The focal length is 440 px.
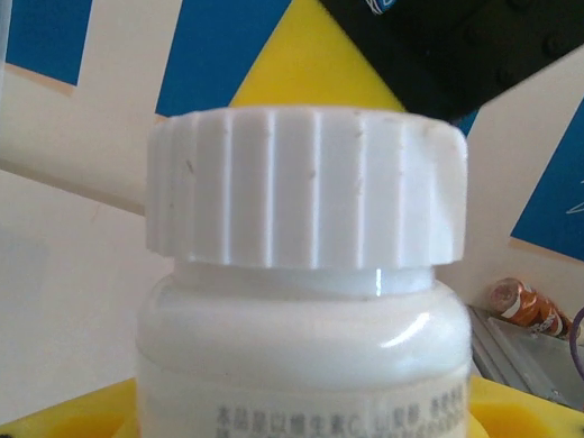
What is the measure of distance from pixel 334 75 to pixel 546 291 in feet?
2.28

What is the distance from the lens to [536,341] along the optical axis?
642 millimetres

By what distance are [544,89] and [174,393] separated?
0.67 metres

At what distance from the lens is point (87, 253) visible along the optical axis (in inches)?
18.22

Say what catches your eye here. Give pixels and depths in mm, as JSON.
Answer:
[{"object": "ribbed white cap", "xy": [303, 186], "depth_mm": 54}, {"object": "white bottle", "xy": [303, 332], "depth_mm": 53}]

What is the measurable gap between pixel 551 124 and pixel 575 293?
0.27 metres

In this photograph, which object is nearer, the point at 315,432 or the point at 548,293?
the point at 315,432

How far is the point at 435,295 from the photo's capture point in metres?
0.06

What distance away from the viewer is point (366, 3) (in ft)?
0.45

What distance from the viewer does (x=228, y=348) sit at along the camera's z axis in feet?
0.18

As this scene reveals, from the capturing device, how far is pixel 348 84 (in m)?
0.13

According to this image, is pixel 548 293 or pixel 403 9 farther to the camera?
pixel 548 293

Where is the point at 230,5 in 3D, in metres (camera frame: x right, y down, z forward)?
(-0.079, -0.277, 0.568)

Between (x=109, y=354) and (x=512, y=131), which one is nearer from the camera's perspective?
(x=109, y=354)

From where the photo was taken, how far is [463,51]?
13.2 centimetres

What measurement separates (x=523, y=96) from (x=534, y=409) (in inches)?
24.40

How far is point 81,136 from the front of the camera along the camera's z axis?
62.0cm

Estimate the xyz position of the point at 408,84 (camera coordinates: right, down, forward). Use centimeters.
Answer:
(3.6, -4.2, 13.7)
